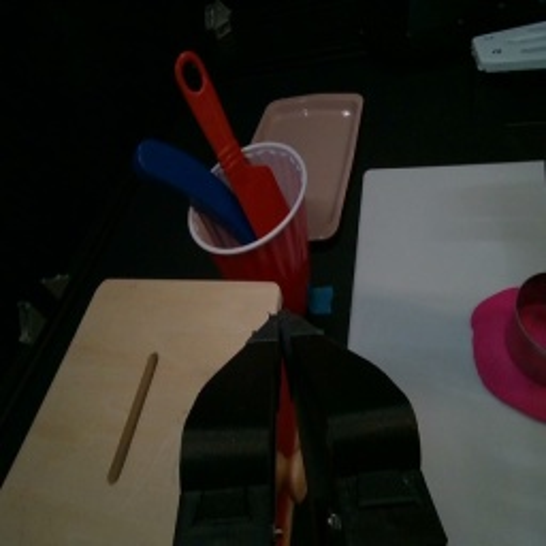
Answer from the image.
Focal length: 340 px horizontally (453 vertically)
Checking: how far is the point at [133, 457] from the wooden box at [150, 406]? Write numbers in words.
two centimetres
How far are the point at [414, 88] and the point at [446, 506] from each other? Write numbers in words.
thirty-nine centimetres
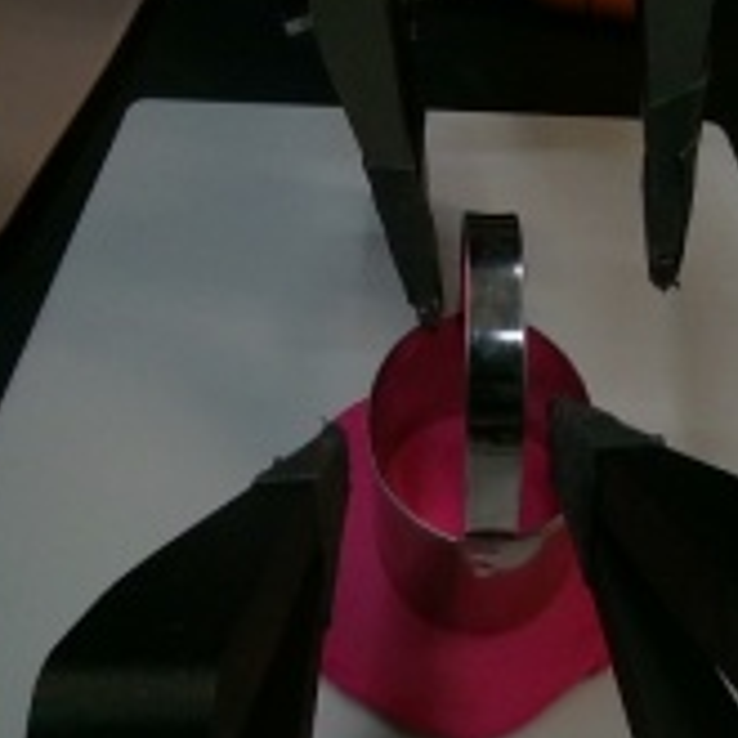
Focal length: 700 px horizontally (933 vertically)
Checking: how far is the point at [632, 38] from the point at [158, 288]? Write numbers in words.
twenty-six centimetres
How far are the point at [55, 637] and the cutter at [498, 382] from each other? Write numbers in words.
thirteen centimetres
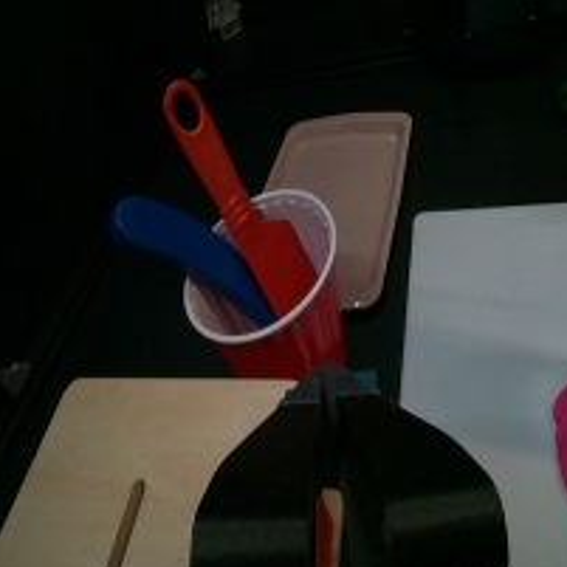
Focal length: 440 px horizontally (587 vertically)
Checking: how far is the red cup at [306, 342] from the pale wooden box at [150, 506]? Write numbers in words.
ten centimetres
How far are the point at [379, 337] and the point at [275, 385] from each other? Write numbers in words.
fifteen centimetres
